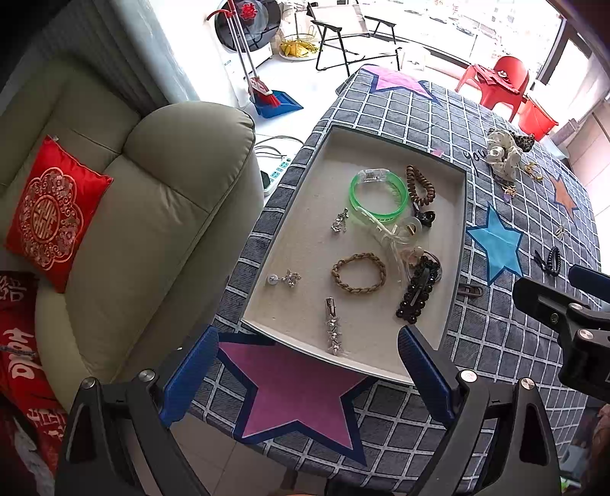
**The spot at pixel (329, 199) nearer to the lens than the spot at pixel (370, 115)? True or false?**
true

**Checking: how far is the spot at pixel (249, 139) from my camera right now in cm? Reply in plain English.**
Roughly 46.6 centimetres.

**Check whether the spot at pixel (127, 251) lies at a greater depth than the spot at pixel (214, 338). True or false?**
true

**What distance separates the spot at pixel (362, 327) from the camera in cm? Reply in plain English.**
Roughly 25.2 centimetres from the viewpoint.

**From this vantage point, how far off is the spot at pixel (358, 160) in cm? Reply in plain English.**
It's 31.7 centimetres away.

**Determine the distance from the spot at pixel (329, 199) to the spot at pixel (362, 327). [cm] Reply in plain English.**
Somewhere around 16.5 centimetres.

**If I drew a straight line from the spot at pixel (127, 251) to the spot at pixel (370, 115), how long would it be in cm? Reply in plain English.**
It comes to 56.9 centimetres.

